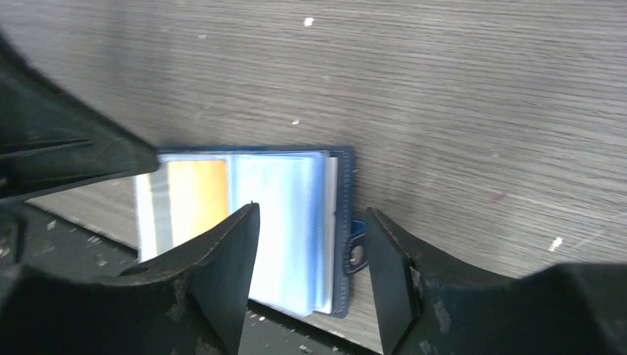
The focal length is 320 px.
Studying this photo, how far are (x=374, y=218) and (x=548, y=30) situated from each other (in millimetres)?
132

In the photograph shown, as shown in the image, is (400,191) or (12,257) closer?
(400,191)

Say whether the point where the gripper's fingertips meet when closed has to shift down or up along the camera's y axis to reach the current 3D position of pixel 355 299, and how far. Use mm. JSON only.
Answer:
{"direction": "down", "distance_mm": 59}

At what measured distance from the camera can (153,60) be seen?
0.240m

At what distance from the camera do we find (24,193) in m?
0.167

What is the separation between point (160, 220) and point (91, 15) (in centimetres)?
18.5

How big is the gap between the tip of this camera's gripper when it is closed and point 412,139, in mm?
77

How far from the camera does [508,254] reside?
0.555 ft

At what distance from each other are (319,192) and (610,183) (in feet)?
0.471

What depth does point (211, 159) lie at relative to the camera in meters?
0.208

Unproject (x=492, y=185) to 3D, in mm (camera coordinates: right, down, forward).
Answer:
(94, 3, 170)

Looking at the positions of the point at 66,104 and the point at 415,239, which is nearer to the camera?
the point at 415,239

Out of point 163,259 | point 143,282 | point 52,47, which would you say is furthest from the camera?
point 52,47

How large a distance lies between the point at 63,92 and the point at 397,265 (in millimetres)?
195

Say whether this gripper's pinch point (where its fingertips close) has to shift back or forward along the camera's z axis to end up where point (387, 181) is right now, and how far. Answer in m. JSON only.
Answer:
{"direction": "forward", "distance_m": 0.038}

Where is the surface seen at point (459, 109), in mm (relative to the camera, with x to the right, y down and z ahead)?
(78, -37, 173)

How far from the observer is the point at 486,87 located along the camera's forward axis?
0.550 ft

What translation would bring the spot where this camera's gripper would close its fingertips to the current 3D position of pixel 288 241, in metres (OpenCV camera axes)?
(-0.013, 0.021, 0.045)

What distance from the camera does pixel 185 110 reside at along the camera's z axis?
9.19 inches

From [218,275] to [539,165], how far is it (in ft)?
0.535

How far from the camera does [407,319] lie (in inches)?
2.94

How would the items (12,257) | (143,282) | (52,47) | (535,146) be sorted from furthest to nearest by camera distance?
(12,257) > (52,47) > (535,146) > (143,282)

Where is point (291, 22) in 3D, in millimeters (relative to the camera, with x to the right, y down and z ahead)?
(-15, -99, 201)

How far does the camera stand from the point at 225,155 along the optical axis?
0.675 feet

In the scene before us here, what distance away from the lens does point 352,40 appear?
0.622ft

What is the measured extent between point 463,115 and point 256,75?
0.131 metres
